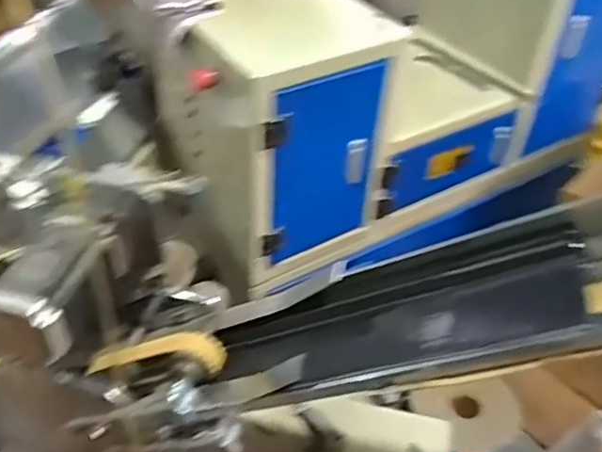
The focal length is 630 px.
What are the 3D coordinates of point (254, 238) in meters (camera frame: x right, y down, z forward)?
(-0.080, 0.022, 1.088)

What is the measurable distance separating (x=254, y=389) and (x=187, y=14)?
591mm

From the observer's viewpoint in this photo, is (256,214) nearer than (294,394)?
No

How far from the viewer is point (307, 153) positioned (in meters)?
1.142

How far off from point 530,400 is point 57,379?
1277 mm

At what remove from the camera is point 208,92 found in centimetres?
101.4

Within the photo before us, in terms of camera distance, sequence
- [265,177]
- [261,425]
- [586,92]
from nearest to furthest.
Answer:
[261,425] < [265,177] < [586,92]

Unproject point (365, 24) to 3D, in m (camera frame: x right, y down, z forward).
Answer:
(0.104, -0.325, 1.024)

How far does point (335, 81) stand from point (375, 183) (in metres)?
0.215

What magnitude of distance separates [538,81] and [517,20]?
5.42 inches

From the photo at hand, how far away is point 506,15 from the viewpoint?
1346mm

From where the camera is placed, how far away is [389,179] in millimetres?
1176

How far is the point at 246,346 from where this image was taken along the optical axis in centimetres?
76.4

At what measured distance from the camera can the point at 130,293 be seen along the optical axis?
0.913 m

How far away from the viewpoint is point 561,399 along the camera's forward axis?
61.80 inches

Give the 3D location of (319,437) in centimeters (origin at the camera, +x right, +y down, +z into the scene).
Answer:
(2.6, 29.7, 89.5)

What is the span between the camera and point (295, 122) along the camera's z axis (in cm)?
111.5

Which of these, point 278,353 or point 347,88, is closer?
point 278,353

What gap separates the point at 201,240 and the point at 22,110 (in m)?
0.498

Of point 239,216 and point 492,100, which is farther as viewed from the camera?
point 492,100

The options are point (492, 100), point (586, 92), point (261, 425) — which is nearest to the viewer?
point (261, 425)

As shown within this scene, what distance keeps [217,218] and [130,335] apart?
0.346 metres

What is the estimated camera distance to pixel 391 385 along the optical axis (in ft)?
1.905
